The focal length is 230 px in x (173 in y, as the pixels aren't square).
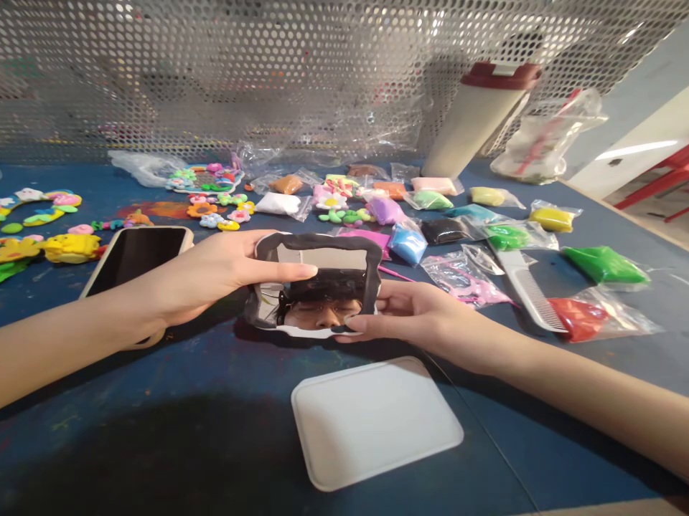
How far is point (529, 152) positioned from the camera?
0.436 meters

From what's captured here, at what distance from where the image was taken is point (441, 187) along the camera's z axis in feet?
1.298

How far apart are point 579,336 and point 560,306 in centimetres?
3.6

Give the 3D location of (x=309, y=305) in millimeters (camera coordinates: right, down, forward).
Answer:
(-58, 105, 371)

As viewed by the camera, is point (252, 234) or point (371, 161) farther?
point (371, 161)

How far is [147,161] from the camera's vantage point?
33.3 centimetres

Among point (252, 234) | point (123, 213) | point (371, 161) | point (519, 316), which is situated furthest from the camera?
point (371, 161)

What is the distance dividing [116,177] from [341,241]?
465 mm

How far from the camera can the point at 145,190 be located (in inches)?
13.16

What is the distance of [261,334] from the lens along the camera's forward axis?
194mm

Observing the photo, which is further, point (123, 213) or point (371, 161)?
point (371, 161)

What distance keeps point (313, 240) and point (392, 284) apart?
0.250ft

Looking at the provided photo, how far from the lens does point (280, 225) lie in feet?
1.002

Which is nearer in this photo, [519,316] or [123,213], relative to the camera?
[519,316]

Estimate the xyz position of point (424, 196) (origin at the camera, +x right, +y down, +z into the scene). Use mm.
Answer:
(115, -121, 355)

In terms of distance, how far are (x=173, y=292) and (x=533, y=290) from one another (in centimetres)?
32.5

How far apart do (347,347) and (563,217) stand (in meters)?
0.391

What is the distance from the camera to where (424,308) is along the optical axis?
16.7 cm

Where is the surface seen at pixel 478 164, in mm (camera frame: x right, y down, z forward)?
(279, -262, 521)

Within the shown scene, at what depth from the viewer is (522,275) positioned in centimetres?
27.8

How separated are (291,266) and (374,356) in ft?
0.408

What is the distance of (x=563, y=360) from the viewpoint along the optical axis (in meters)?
0.159

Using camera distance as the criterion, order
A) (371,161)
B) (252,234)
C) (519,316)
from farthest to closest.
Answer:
(371,161) > (519,316) > (252,234)
